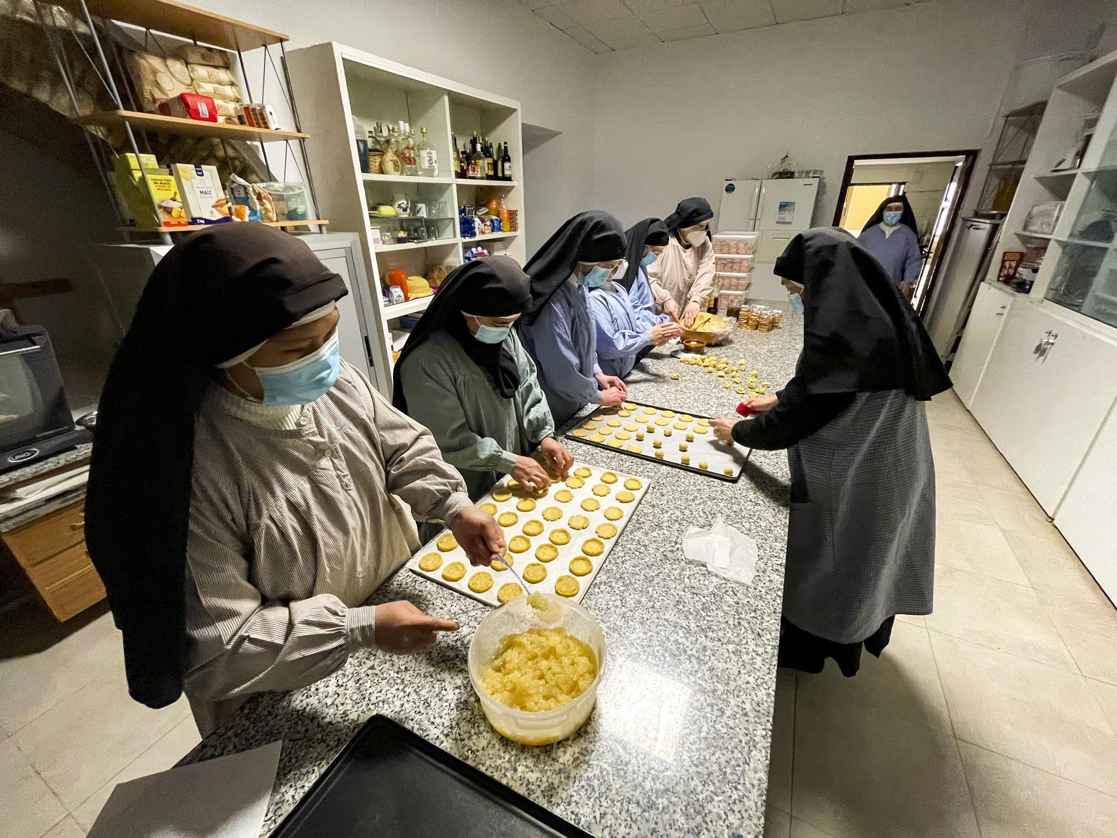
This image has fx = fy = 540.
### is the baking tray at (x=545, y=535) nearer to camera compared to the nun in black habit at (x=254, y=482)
No.

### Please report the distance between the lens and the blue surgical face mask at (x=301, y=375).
Approximately 91.7 centimeters.

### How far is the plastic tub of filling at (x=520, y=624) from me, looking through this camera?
Roughly 96.9 centimeters from the viewpoint.

